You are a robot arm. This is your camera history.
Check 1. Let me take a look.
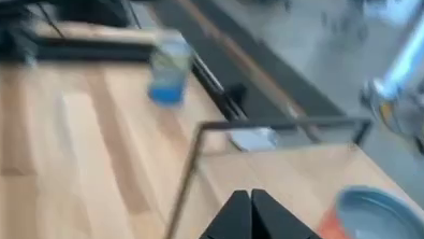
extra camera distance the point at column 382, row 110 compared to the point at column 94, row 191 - 8.5 ft
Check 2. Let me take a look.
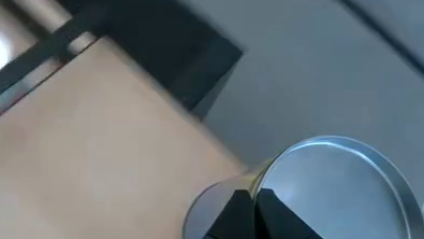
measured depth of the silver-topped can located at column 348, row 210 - 0.5 ft
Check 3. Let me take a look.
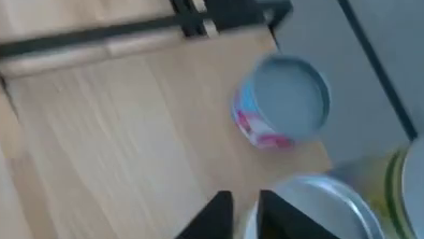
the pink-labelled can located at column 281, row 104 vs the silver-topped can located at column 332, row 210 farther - The pink-labelled can
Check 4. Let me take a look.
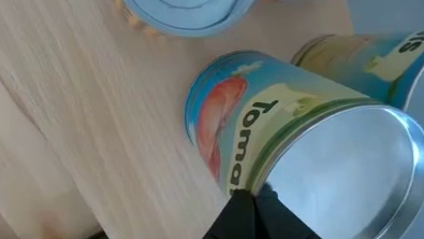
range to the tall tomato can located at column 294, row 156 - 0.4 ft
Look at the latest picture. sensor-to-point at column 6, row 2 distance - 0.6 ft
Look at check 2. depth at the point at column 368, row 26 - 5.3 ft
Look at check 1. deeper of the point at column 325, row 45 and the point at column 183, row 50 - The point at column 325, row 45
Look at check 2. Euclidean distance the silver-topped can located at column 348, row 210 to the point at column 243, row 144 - 3.5 ft
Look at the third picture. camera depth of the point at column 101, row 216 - 0.6 ft
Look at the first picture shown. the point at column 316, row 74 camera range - 10.6 ft
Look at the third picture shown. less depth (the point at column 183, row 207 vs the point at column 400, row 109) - The point at column 183, row 207
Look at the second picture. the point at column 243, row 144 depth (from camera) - 3.9 ft
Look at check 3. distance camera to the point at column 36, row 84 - 0.7 ft
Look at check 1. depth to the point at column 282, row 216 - 0.3 ft
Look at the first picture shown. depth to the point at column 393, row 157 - 7.9 ft
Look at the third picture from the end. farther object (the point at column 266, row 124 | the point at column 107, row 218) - The point at column 266, row 124
